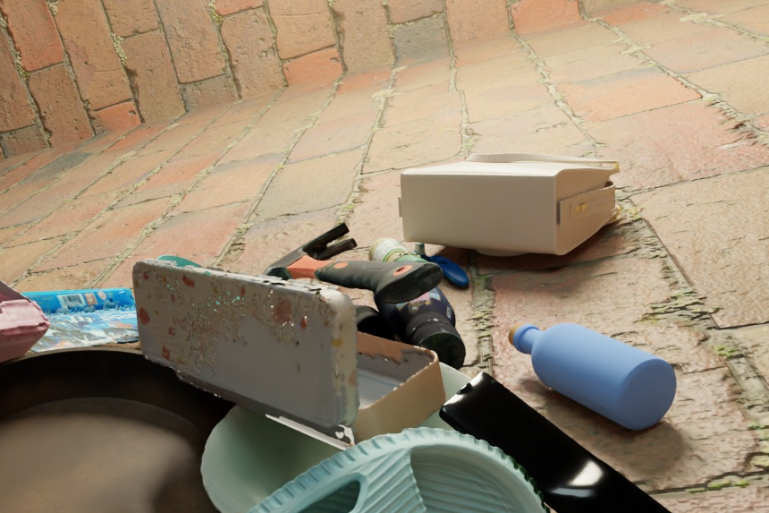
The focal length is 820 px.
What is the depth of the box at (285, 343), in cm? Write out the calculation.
Opposite edges: (133, 271), (440, 405)
Real span ≈ 21.3 cm
Span in the image = √((440 - 133)² + (405 - 271)²) = 335 px
Distance from the camera = focal length · real span / span in the image = 820 · 21.3 / 335 = 52.1 cm
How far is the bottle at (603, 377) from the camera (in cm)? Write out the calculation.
Opposite edges: (509, 334), (671, 405)
Real span ≈ 12.0 cm
Span in the image = √((671 - 509)² + (405 - 334)²) = 177 px
Distance from the camera = focal length · real span / span in the image = 820 · 12.0 / 177 = 55.6 cm
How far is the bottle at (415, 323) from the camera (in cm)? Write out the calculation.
Opposite edges: (432, 288), (457, 369)
Real span ≈ 7.1 cm
Span in the image = √((457 - 432)² + (369 - 288)²) = 85 px
Distance from the camera = focal length · real span / span in the image = 820 · 7.1 / 85 = 68.5 cm
